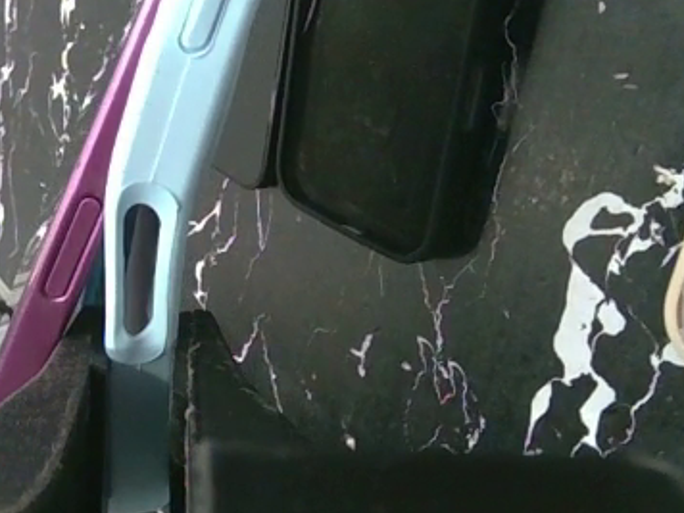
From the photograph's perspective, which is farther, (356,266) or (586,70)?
(356,266)

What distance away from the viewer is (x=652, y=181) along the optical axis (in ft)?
0.69

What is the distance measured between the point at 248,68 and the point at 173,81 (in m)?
0.22

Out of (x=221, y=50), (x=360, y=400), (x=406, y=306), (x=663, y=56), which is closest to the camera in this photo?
(x=221, y=50)

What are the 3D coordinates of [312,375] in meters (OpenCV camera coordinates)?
(-0.012, 0.044, 0.313)

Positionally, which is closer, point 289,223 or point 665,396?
point 665,396

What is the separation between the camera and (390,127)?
0.26 m

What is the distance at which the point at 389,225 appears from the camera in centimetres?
27.1

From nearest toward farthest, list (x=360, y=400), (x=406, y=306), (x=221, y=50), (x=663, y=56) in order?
(x=221, y=50), (x=663, y=56), (x=406, y=306), (x=360, y=400)

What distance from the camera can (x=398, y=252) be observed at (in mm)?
265

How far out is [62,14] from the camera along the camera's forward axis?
1.412 ft

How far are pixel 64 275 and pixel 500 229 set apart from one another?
0.503ft

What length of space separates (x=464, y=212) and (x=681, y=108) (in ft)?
0.22

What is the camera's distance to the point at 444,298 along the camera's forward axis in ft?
0.85

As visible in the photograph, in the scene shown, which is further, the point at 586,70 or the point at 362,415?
the point at 362,415

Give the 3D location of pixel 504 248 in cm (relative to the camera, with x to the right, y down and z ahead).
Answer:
(4.4, -0.2, 24.3)

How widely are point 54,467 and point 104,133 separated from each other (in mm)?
49

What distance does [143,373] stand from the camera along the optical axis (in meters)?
0.11

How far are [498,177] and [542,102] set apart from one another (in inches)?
0.95

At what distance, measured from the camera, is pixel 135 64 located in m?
0.10

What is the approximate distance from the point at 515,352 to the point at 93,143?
16.4 cm

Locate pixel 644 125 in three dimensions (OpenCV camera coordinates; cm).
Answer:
(6.9, -3.1, 21.0)

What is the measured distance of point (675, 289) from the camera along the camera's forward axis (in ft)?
0.65
